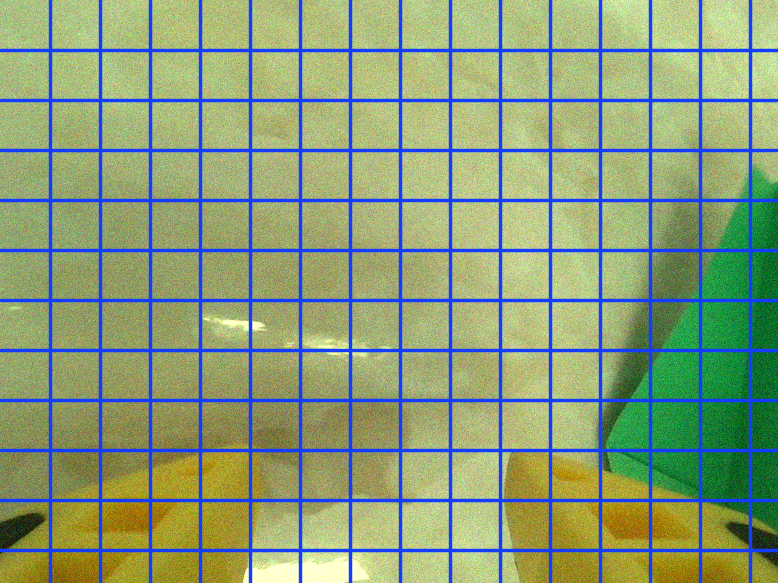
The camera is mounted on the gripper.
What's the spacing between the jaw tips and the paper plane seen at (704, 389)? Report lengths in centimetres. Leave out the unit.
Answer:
12
